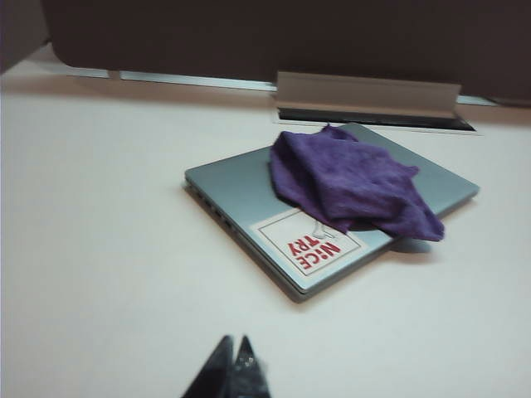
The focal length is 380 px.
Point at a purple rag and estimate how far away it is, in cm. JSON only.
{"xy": [343, 180], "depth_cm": 42.5}
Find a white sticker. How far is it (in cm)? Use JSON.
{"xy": [310, 245], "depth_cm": 38.1}
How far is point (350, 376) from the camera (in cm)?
29.2
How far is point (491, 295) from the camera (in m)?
0.376
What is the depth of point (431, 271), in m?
0.396
